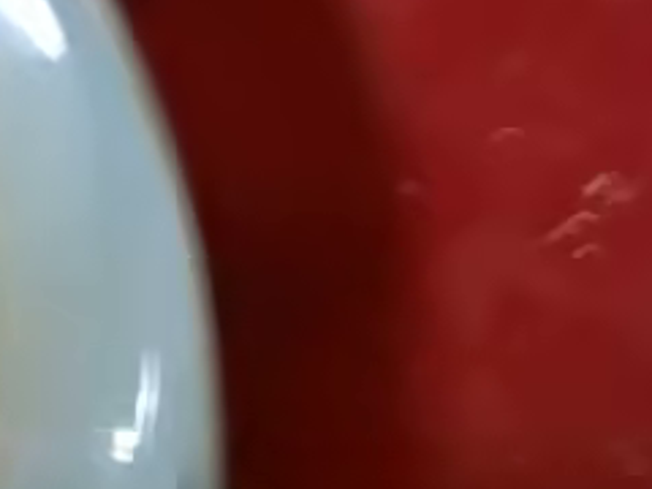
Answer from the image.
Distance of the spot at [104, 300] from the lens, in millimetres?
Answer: 102 millimetres.
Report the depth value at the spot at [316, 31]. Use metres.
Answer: 0.088 metres.
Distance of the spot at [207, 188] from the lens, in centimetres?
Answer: 9.6 centimetres.
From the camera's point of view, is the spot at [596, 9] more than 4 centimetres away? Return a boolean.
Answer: True
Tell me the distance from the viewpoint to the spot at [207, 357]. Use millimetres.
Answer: 102 millimetres.
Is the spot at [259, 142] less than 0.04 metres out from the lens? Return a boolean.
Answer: False
